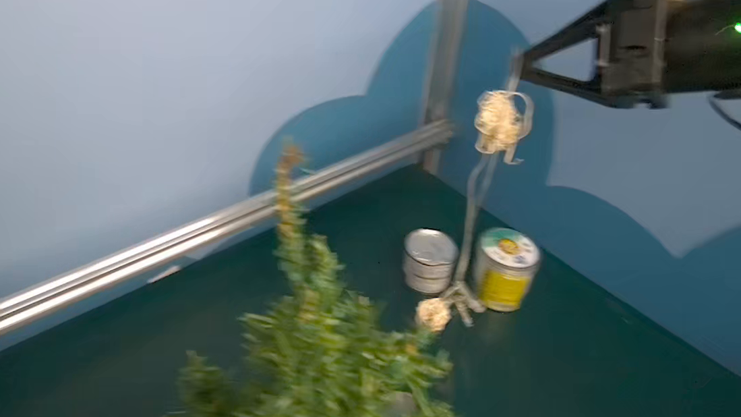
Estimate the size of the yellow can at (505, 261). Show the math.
Actual size ≈ 11.2 cm
Opposite edges: (490, 308), (516, 231)
Apparent size = √((516 - 490)² + (308 - 231)²) = 81 px
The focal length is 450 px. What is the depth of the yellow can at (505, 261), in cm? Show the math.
Distance = focal length · actual size / apparent size = 450 · 11.2 / 81 = 62.2 cm
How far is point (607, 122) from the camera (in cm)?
66.0
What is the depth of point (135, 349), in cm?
58.9
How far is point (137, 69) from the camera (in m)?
0.56
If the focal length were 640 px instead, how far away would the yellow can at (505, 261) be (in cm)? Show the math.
Distance = focal length · actual size / apparent size = 640 · 11.2 / 81 = 88.5 cm
